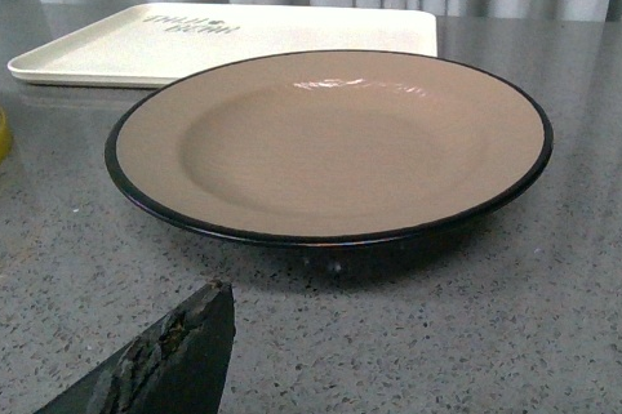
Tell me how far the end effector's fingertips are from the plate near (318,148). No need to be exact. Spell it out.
two hundred eighteen millimetres
